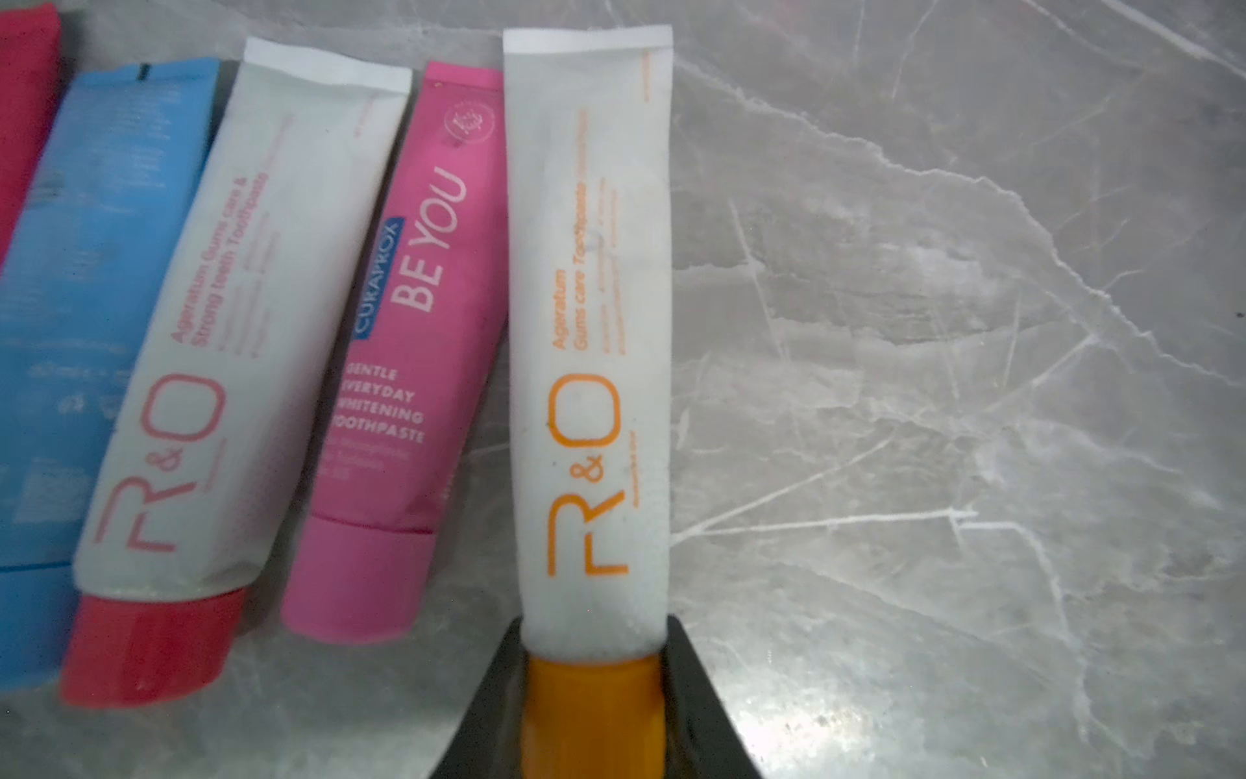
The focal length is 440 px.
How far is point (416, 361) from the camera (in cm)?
10.4
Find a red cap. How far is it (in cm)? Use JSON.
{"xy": [152, 652], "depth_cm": 8.9}
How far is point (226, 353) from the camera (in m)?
0.099
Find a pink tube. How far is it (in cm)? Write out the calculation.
Position in the image: (416, 322)
Edges: (348, 643), (493, 68)
Apparent size = √((493 − 348)² + (643 − 68)²) = 593 px
True size ≈ 14.5 cm
Depth = focal length × true size / apparent size = 440 × 14.5 / 593 = 10.8 cm
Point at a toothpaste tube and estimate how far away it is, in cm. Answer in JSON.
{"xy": [590, 322], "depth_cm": 9.4}
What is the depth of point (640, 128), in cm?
11.1
